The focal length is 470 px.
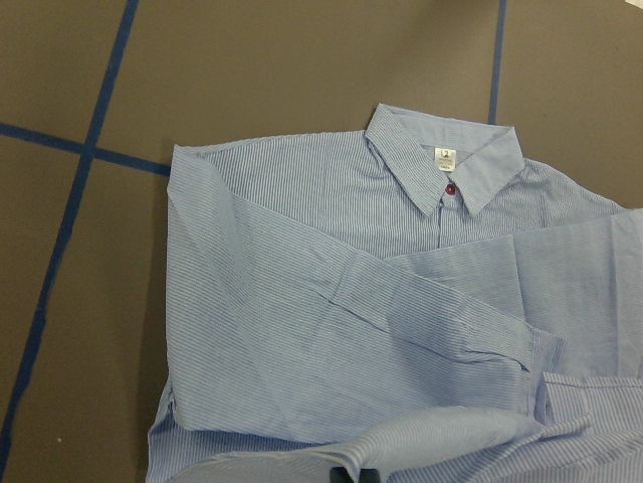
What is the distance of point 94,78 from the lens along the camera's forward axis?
0.412 metres

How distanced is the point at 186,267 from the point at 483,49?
16.73 inches

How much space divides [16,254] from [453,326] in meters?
0.397

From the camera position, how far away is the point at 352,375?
43.8 centimetres

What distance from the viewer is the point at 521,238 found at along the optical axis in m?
0.522

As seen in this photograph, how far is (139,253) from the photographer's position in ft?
1.323

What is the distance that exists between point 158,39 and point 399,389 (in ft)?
1.319

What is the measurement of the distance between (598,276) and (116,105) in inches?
21.59

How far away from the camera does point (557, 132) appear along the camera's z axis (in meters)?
0.567

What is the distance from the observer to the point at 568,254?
1.774 feet

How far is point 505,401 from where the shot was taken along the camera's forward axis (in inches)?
18.87

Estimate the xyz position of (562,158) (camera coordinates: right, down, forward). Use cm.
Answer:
(28.9, -10.3, 56.2)

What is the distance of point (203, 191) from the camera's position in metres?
0.406

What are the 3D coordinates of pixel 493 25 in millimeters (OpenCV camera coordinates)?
(207, -263, 561)

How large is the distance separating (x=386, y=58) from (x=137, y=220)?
0.310 meters

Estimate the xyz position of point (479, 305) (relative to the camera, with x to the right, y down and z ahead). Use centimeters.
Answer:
(16.3, 6.3, 48.4)

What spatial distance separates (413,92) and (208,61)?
0.219 metres

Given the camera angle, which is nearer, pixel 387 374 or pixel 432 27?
pixel 387 374

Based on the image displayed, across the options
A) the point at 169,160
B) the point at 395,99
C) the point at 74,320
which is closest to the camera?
the point at 74,320

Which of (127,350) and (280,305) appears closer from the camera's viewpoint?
(127,350)

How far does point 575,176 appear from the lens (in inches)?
22.21

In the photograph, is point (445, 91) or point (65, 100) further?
point (445, 91)

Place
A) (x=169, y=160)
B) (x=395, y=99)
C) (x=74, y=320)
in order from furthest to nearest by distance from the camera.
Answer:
(x=395, y=99)
(x=169, y=160)
(x=74, y=320)
